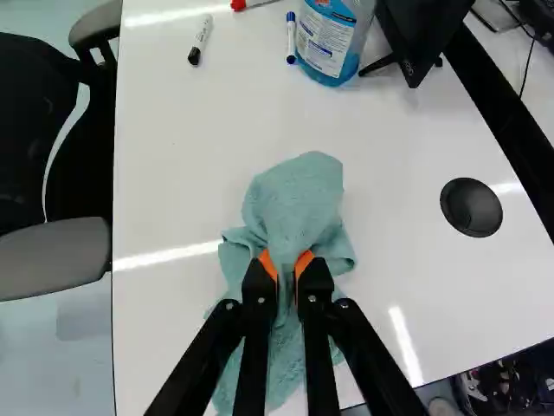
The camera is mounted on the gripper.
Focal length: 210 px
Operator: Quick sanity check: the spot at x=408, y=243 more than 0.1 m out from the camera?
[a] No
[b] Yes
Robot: b
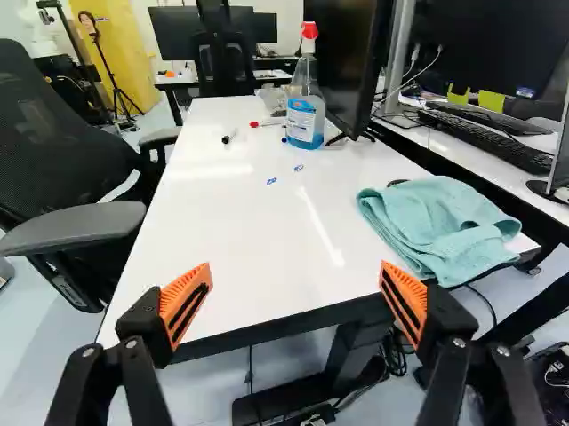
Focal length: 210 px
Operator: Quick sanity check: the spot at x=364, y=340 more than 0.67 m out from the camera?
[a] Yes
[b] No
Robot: b
